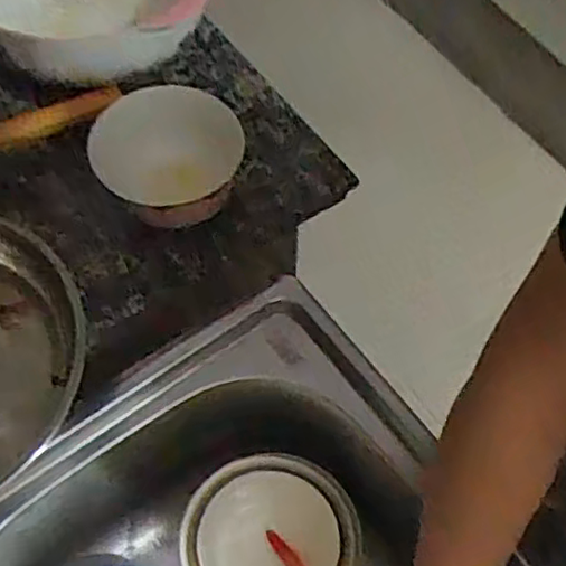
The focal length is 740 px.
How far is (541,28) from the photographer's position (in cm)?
152.7

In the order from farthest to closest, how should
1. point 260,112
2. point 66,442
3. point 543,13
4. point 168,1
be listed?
point 543,13
point 168,1
point 260,112
point 66,442

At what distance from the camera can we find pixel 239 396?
566mm

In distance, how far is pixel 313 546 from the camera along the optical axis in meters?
0.612

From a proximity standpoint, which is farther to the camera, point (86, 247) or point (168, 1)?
point (168, 1)

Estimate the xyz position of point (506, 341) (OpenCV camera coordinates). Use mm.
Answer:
(114, 30, 373)

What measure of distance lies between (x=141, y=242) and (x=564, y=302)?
0.326 meters

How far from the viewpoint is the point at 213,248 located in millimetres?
568

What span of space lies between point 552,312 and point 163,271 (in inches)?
11.93

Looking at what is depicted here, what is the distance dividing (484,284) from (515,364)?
892 mm

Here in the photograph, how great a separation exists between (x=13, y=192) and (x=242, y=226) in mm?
171

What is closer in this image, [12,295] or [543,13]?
[12,295]

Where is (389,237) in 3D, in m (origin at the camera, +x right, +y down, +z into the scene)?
(0.161, -0.066, 1.116)

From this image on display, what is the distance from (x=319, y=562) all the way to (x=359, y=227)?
571 millimetres

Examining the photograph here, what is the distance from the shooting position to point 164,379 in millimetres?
533

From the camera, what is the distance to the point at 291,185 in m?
0.609

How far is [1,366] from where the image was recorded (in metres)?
0.538

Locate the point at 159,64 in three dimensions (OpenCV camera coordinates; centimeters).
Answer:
(-10.1, -17.9, 64.5)

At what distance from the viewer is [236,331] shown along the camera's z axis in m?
0.549

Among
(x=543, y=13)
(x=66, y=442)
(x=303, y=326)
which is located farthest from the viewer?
(x=543, y=13)

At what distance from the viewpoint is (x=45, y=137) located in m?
0.600

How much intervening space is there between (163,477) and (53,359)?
0.462ft

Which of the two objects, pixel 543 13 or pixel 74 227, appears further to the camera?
pixel 543 13
